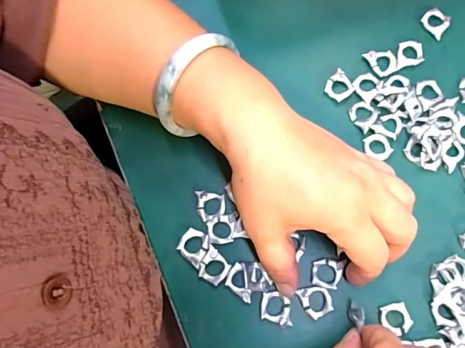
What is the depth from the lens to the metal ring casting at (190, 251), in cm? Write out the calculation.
Edges: (180, 238), (204, 260)
True size parallel to the image plane ≈ 2.2 cm
Apparent size = √((204 - 180)² + (260 - 238)²) = 33 px
Focal length ≈ 390 px
Depth = focal length · true size / apparent size = 390 · 2.2 / 33 = 26.0 cm
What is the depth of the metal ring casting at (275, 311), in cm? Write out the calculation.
Edges: (275, 290), (275, 324)
True size parallel to the image plane ≈ 2.3 cm
Apparent size = 324 - 290 = 34 px
Depth = focal length · true size / apparent size = 390 · 2.3 / 34 = 26.4 cm
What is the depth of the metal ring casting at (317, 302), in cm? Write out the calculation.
Edges: (309, 286), (323, 317)
True size parallel to the image plane ≈ 2.3 cm
Apparent size = √((323 - 309)² + (317 - 286)²) = 34 px
Depth = focal length · true size / apparent size = 390 · 2.3 / 34 = 26.4 cm
